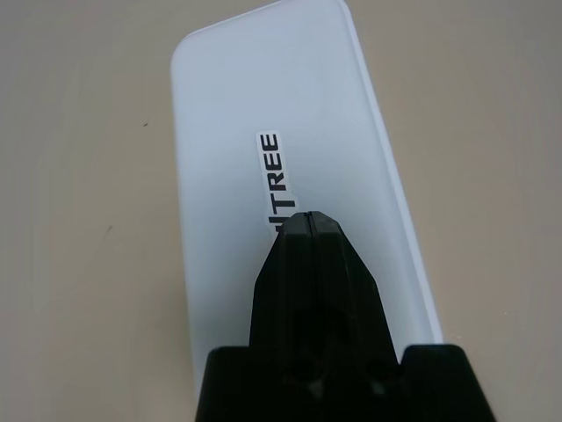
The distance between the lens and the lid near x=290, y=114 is 143 mm.
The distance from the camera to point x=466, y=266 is 127 mm.
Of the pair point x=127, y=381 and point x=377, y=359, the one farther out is point x=127, y=381.
